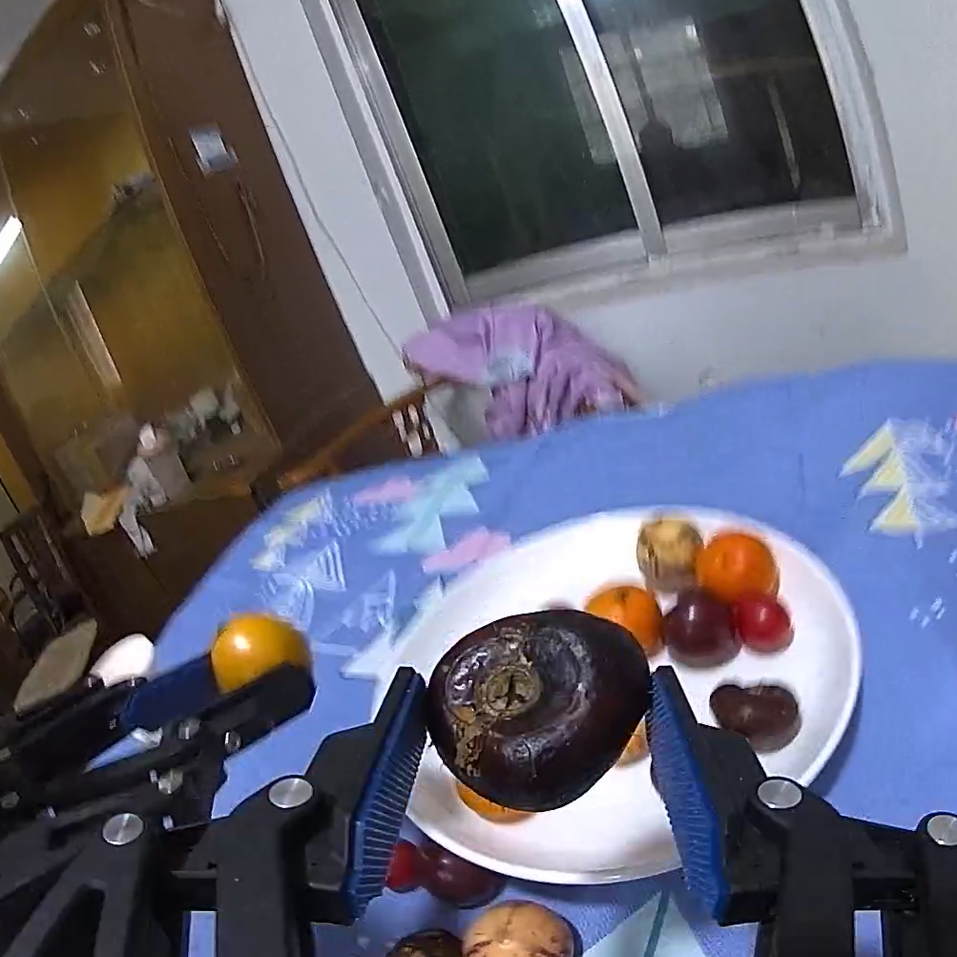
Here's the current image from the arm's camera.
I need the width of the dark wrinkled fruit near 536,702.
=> 4.1 cm
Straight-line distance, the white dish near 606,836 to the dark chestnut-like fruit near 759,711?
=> 8.8 cm
